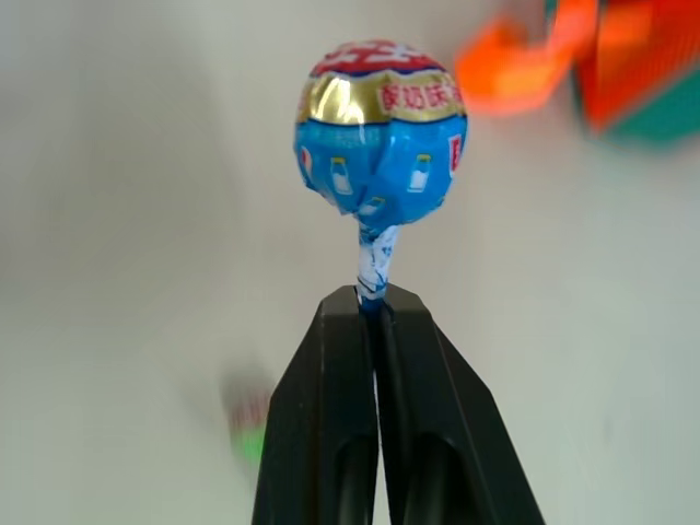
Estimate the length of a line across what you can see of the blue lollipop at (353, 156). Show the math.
Real size ≈ 2.8 cm
Edge pixels: (296, 122), (436, 207)
Apparent size = √((436 − 296)² + (207 − 122)²) = 164 px
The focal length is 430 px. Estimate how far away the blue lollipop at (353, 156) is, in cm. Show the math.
Distance from the camera = focal length × real size / apparent size = 430 × 2.8 / 164 = 7.3 cm
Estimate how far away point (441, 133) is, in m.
0.07
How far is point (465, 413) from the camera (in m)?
0.06
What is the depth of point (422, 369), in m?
0.07
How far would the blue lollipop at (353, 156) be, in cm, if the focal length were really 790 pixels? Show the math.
Distance from the camera = focal length × real size / apparent size = 790 × 2.8 / 164 = 13.5 cm
